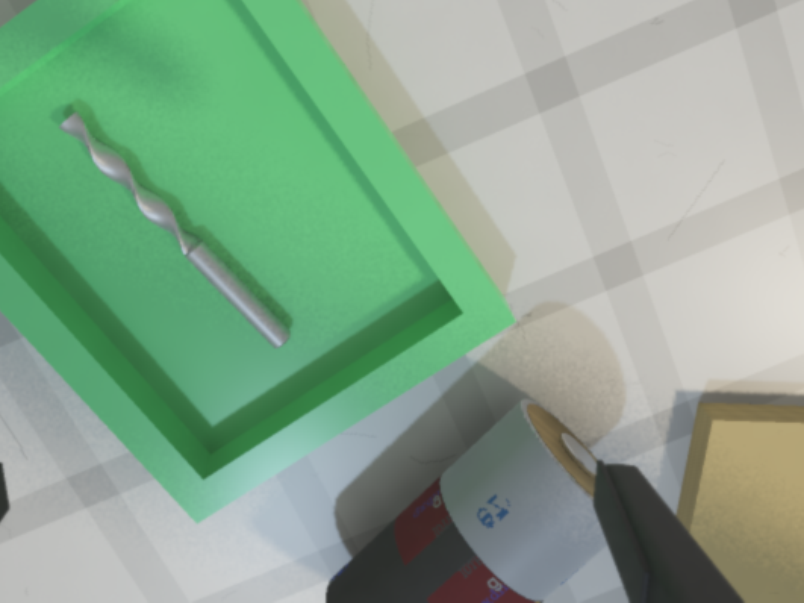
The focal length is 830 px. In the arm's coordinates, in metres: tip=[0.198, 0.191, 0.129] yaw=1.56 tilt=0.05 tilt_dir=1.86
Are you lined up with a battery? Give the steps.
Battery: pixel (488, 523)
Spot straight below the gripper: (323, 265)
Offset right in the picture: about 0.032 m
Offset up in the picture: about -0.046 m
Picture right, in the arm's axes = (cos(yaw), sin(yaw)) = (cos(1.56), sin(1.56)) = (0.011, 1.000)
Picture up, in the arm's axes = (-sin(yaw), cos(yaw)) = (-1.000, 0.011)
Move = offset right * picture right + offset up * picture up = 0.032 * (0.011, 1.000) + (-0.046) * (-1.000, 0.011) = (0.046, 0.031) m
Target = tip + move = (0.198, 0.191) + (0.046, 0.031) = (0.244, 0.222) m
Distance to move = sqrt(0.046^2 + 0.031^2) = 0.055 m
Lined up (within 0.02 m)? 0.055 >= 0.02, so no
